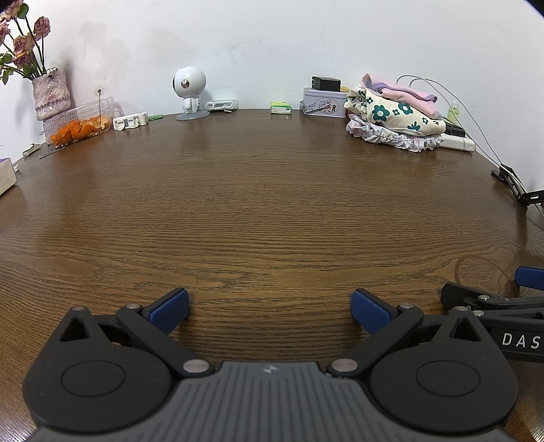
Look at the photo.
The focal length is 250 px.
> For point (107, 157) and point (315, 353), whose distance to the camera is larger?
point (107, 157)
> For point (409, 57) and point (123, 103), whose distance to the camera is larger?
point (123, 103)
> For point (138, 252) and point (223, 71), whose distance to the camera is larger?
point (223, 71)
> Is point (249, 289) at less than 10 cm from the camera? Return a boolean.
false
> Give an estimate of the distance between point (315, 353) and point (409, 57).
75.7 cm
